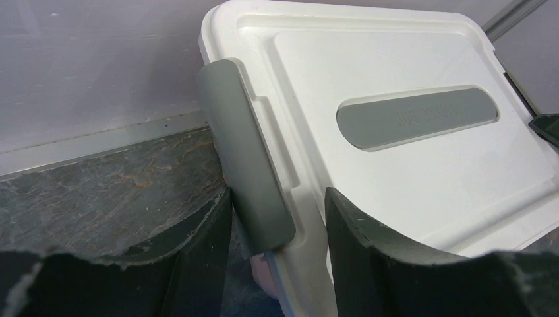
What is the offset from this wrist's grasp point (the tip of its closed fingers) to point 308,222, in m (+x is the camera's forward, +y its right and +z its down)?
(-0.015, 0.014, 0.011)

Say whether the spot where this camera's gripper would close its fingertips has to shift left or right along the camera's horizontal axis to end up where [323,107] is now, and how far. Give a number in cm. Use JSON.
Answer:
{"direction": "right", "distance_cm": 2.5}

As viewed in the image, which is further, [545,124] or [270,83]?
[545,124]

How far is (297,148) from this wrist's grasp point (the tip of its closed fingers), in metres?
0.03

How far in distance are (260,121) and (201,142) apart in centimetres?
17.0

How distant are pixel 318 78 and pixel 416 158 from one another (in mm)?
80

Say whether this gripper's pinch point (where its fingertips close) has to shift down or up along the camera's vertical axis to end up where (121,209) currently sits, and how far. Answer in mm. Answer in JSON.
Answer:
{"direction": "down", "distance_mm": 25}

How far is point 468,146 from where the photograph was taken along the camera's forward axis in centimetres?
20.4

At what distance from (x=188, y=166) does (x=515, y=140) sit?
11.42 inches

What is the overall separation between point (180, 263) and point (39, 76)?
8.57 inches

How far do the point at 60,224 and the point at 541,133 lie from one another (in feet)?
1.34

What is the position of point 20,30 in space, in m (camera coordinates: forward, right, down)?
(0.170, -0.159, -0.078)

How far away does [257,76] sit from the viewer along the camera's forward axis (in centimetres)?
15.2

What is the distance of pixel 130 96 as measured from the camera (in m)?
0.26

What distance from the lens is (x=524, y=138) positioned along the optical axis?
0.775ft

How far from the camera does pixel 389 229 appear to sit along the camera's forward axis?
0.304 feet

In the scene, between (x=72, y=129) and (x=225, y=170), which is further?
(x=72, y=129)

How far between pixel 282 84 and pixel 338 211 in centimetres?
8.4

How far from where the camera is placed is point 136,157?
26.9cm

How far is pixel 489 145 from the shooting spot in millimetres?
214

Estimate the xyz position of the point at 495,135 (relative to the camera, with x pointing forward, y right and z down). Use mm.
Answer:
(223, 167, -19)

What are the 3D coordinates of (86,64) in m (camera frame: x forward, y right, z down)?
(0.210, -0.147, -0.071)

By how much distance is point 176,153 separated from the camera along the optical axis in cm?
28.4

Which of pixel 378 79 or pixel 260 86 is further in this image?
pixel 378 79

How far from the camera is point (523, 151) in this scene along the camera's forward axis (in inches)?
8.98

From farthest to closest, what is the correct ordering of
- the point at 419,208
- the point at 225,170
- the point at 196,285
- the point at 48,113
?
the point at 48,113
the point at 419,208
the point at 225,170
the point at 196,285

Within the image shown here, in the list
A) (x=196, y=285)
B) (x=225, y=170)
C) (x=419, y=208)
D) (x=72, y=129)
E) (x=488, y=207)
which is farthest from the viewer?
(x=72, y=129)
